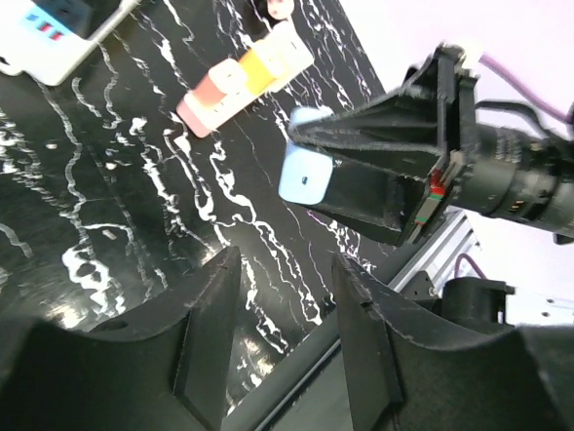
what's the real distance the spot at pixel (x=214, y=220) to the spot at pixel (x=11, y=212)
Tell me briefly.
I get 17.6 centimetres.
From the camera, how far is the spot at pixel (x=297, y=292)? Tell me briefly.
It's roughly 44.6 centimetres from the lens.
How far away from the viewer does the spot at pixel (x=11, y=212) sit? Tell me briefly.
29.5 centimetres.
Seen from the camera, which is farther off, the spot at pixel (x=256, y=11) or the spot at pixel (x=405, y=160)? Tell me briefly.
Looks like the spot at pixel (x=256, y=11).
